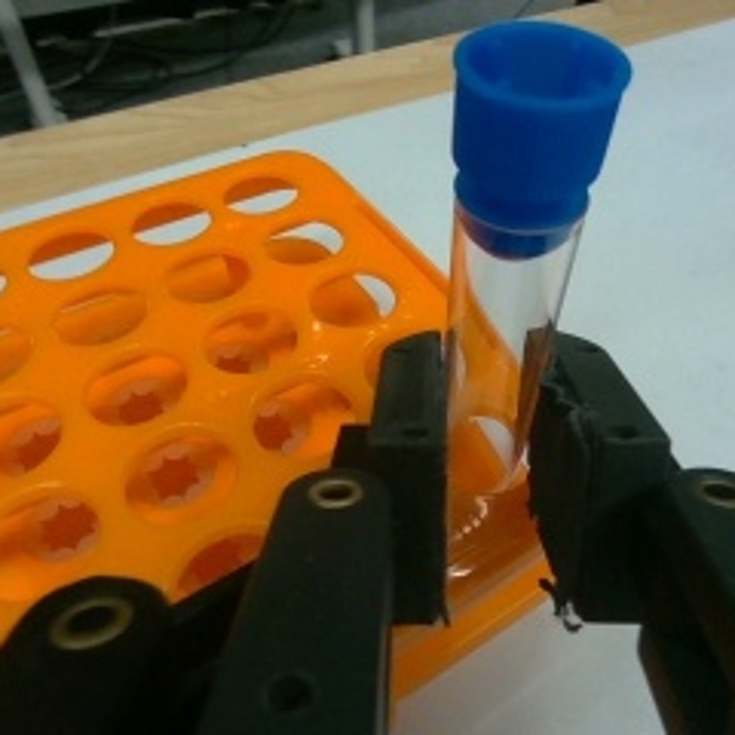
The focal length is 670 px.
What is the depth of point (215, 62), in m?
1.714
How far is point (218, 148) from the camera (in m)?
0.305
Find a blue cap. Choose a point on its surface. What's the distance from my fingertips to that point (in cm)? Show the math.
Where the fingertips would meet: at (482, 412), depth ~ 11.4 cm
Blue cap: at (546, 71), depth ~ 5.7 cm
Ahead = object depth - fingertip depth = 5.7 - 11.4 = -5.7 cm
Right of the fingertips ~ 0.1 cm
Down from the fingertips ~ -3.3 cm
Straight-line distance = sqrt(ahead**2 + right**2 + down**2) = sqrt((-5.7)**2 + 0.1**2 + (-3.3)**2) = 6.6 cm
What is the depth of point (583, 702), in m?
0.132
